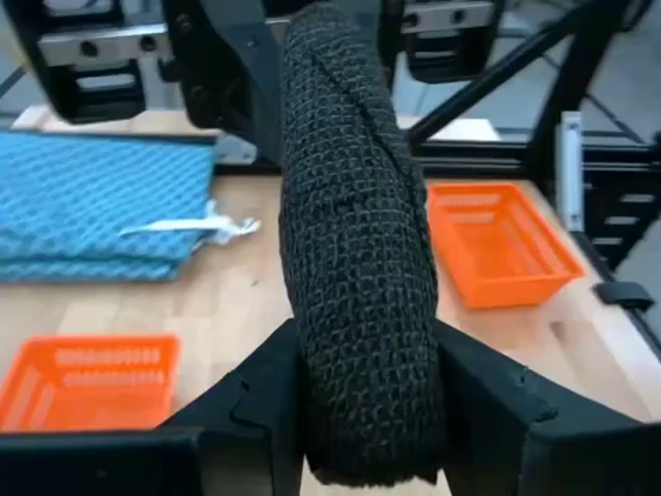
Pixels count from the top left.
> At what distance from the camera does the black roll appear? It may not be in the frame, in which case answer 'can't see it'.
81mm
> Taking pixel column 422, row 36 as the reference, how far behind it is pixel column 87, row 218 in depth?
258mm
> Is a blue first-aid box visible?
no
> What's the range from the camera to pixel column 327, row 284?
81mm
